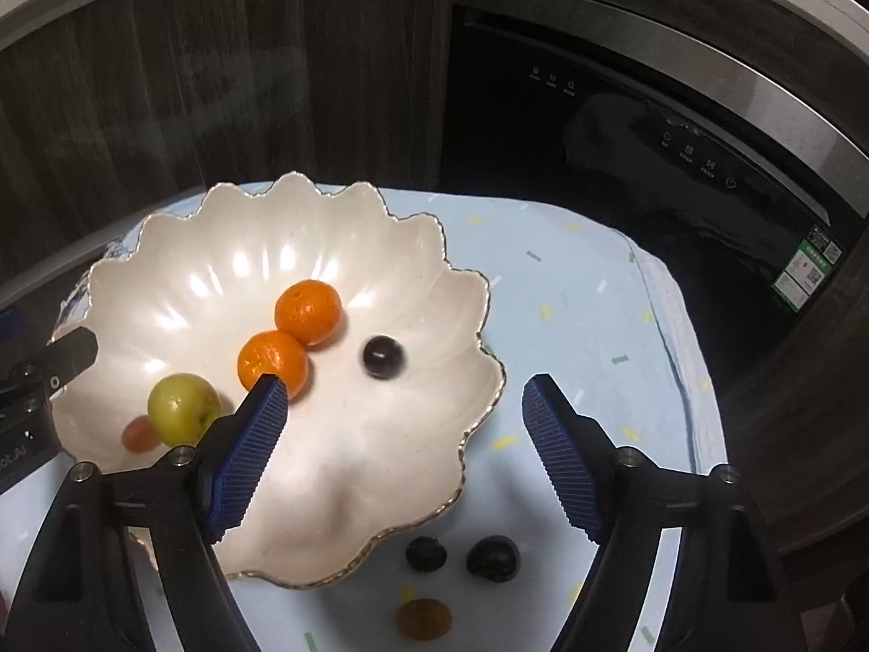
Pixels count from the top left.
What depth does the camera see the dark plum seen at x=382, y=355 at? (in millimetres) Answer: 232 millimetres.
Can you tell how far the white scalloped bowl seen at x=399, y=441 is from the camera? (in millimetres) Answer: 206 millimetres.
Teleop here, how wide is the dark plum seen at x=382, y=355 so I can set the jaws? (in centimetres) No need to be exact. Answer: 3 centimetres.
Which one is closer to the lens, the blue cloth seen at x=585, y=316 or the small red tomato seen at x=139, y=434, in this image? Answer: The small red tomato.
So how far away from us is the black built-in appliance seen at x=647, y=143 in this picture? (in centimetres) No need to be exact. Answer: 33 centimetres.
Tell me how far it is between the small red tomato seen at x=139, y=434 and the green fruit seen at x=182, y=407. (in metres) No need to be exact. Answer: 0.05 metres.
